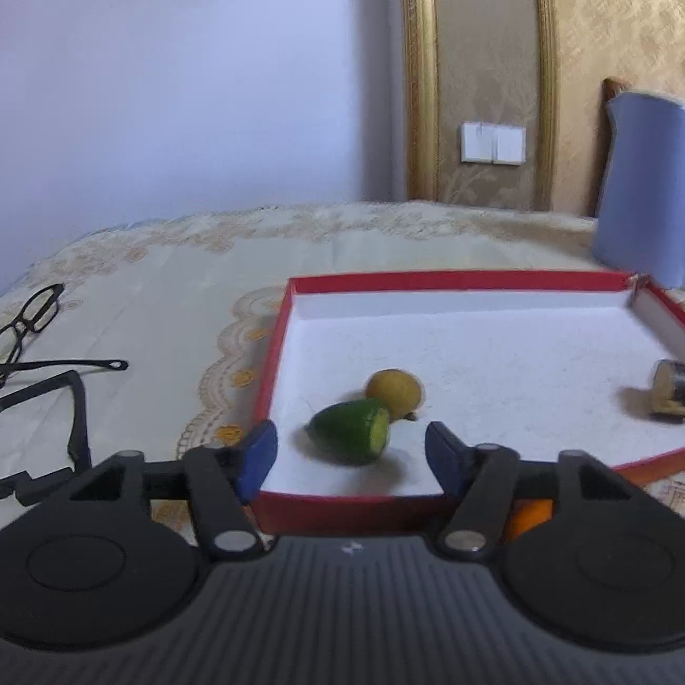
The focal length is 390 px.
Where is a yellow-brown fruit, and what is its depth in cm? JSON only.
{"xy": [394, 392], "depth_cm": 19.0}
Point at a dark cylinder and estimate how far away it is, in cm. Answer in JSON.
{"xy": [679, 390], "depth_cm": 17.0}
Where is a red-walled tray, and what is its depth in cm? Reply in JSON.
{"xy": [457, 279], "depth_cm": 28.8}
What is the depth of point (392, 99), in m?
0.777
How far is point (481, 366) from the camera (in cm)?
24.1
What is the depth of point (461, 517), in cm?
6.7
